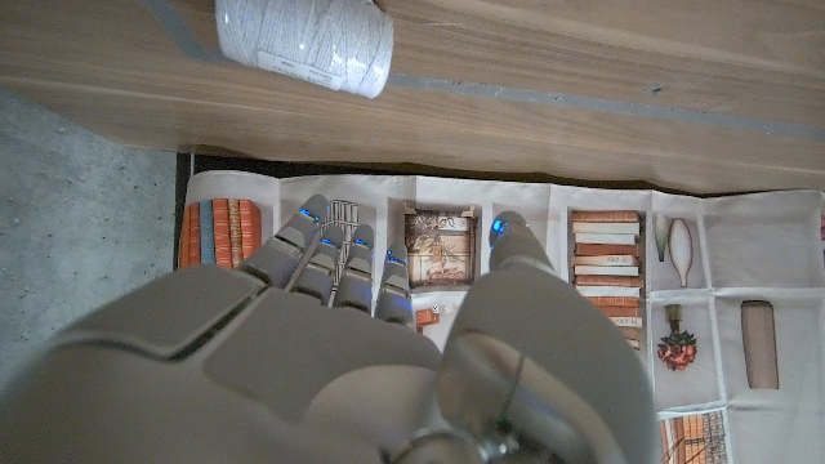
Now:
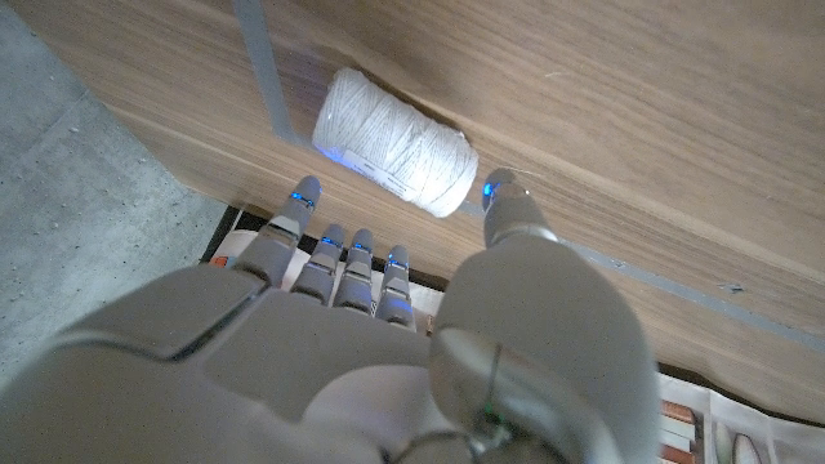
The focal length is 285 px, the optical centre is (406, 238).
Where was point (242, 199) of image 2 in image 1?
[187, 141]
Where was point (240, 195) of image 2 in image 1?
[183, 138]
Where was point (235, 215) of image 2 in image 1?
[188, 161]
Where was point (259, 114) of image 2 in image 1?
[158, 36]
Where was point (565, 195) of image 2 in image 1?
[489, 39]
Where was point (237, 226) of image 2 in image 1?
[195, 171]
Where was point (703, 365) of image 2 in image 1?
[646, 171]
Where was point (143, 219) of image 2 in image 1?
[98, 192]
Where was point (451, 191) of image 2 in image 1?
[374, 66]
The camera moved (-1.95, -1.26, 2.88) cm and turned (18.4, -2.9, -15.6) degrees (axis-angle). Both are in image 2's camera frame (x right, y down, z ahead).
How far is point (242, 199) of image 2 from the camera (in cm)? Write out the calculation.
Same point in image 1: (187, 141)
Lens distortion: small
Without the rotation = (187, 141) rotated by (-18.4, 2.9, 15.6) degrees = (243, 190)
Parallax in y = 190 - 199 = -9 px, too small to triangulate
Depth: about 43.9 cm
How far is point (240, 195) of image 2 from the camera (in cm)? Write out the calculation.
Same point in image 1: (183, 138)
Lens distortion: small
Without the rotation = (183, 138) rotated by (-18.4, 2.9, 15.6) degrees = (241, 187)
Parallax in y = 187 - 195 = -8 px, too small to triangulate
Depth: about 42.8 cm
